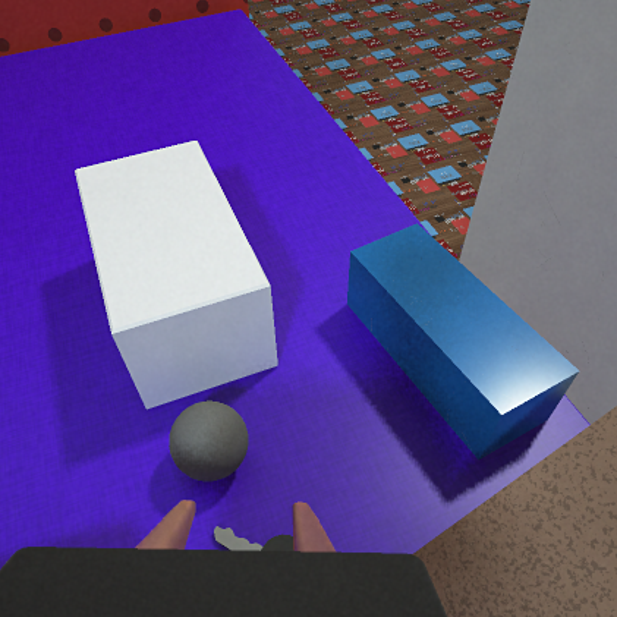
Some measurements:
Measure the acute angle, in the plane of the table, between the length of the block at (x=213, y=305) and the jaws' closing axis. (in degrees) 69
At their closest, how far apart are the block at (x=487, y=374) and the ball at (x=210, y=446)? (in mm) 80
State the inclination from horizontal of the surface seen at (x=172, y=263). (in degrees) 0
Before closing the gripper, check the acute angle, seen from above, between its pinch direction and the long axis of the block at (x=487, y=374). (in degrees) 61
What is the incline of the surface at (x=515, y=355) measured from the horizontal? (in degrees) 0
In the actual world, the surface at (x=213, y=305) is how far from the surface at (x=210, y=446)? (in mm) 54
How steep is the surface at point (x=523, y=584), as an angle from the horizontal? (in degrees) 49
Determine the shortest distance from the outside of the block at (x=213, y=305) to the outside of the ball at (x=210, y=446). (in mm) 19
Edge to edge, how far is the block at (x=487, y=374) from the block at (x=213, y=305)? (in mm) 47
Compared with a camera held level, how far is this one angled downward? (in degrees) 49
